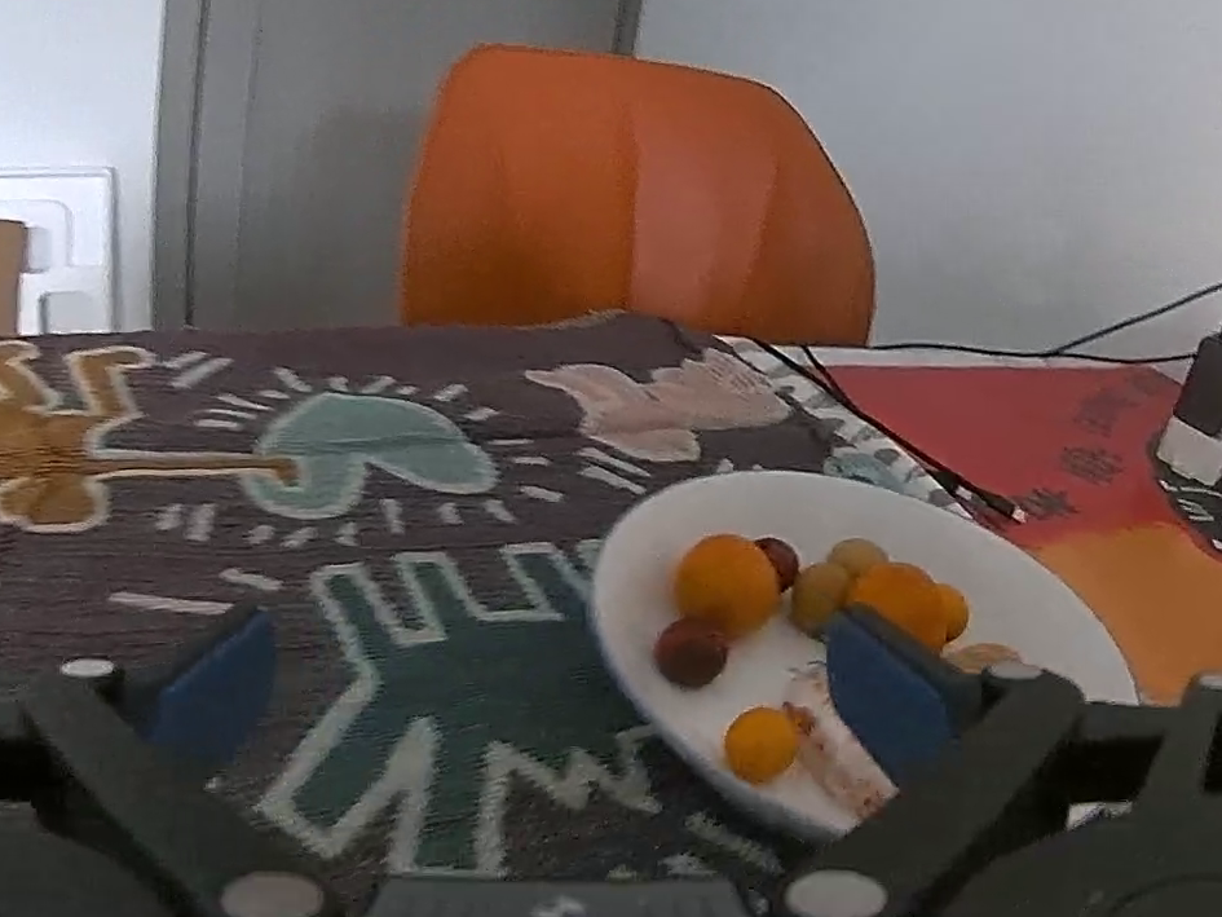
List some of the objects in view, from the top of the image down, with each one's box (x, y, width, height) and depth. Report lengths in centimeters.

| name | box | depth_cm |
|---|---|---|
| orange chair | [401, 47, 473, 297] | 82.8 |
| white plate | [590, 472, 547, 367] | 35.3 |
| orange fruit | [674, 534, 107, 104] | 33.6 |
| orange fruit | [847, 563, 102, 89] | 33.1 |
| dark red fruit | [654, 618, 75, 71] | 31.4 |
| orange fruit | [724, 706, 75, 79] | 27.2 |

